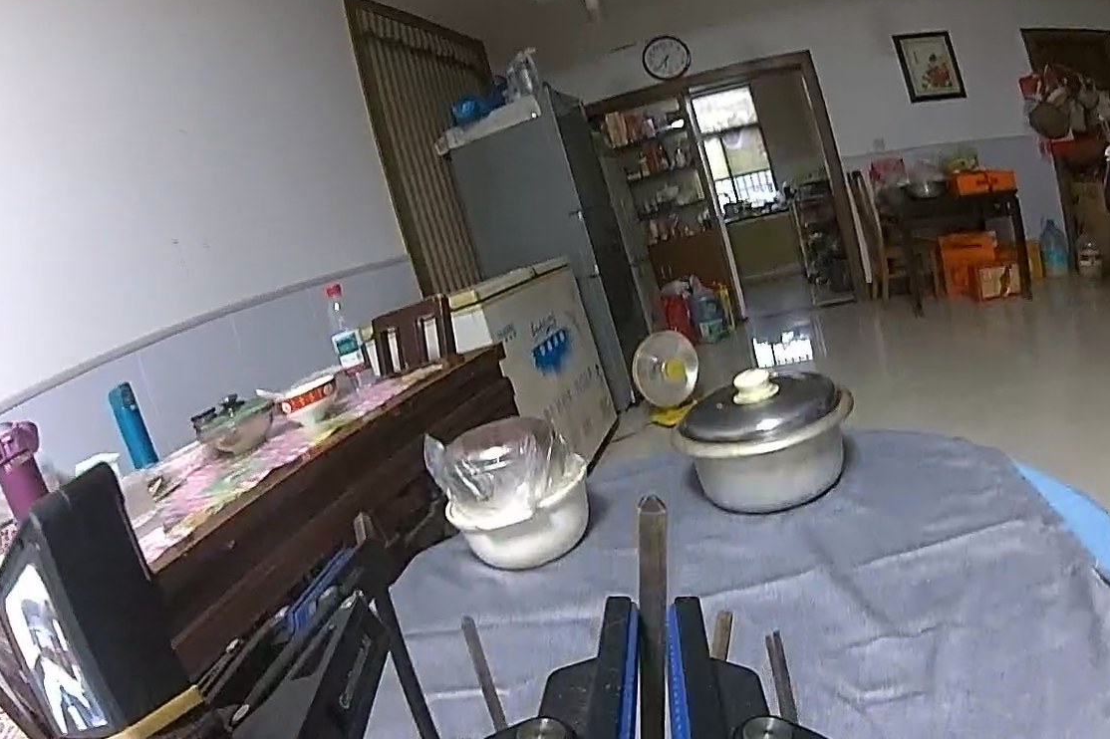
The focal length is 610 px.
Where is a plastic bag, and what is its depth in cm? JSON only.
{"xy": [497, 472], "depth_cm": 66.4}
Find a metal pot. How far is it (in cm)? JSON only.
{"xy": [763, 440], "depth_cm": 63.5}
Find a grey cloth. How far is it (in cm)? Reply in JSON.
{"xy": [946, 620], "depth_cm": 43.3}
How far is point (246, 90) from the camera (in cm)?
156.8
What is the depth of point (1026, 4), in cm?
310.3
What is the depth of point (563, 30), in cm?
384.2
